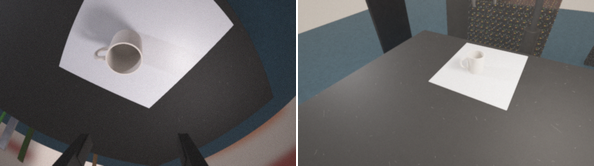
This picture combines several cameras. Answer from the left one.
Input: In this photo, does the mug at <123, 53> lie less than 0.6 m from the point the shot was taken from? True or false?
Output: True
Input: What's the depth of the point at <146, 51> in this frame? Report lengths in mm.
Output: Around 351 mm.
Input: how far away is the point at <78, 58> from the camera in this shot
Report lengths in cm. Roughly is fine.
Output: 35 cm, roughly.
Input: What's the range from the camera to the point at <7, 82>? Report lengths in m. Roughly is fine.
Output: I'd estimate 0.38 m.
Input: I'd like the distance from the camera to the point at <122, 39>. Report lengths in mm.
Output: I'd estimate 257 mm.
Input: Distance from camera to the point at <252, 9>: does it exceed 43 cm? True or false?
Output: True
